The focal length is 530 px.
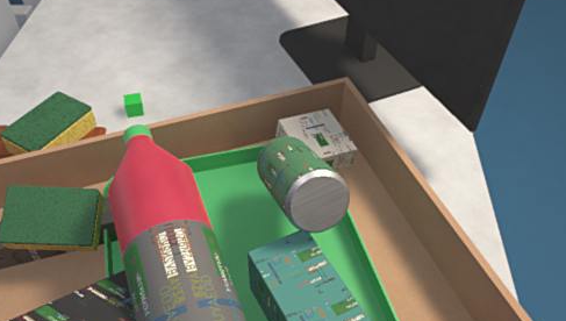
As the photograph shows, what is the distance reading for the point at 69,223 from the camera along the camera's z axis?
0.552 metres

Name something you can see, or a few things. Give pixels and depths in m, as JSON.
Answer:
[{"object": "sponge", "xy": [51, 218], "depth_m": 0.552}, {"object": "can", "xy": [302, 185], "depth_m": 0.499}, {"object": "cube", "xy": [134, 105], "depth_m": 0.764}]

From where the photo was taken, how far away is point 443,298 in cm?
57.7

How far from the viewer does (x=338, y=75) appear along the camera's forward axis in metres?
0.836

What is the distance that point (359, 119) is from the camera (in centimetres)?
70.4

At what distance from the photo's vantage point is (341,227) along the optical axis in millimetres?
637

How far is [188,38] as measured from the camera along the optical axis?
921 millimetres

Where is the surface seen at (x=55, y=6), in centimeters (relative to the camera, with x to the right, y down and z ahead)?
(-43.3, -29.3, 99.5)

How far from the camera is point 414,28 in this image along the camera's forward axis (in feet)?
2.253

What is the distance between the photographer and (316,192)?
1.657 ft

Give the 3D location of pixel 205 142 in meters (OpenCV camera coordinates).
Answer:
(-0.104, -0.024, 0.702)
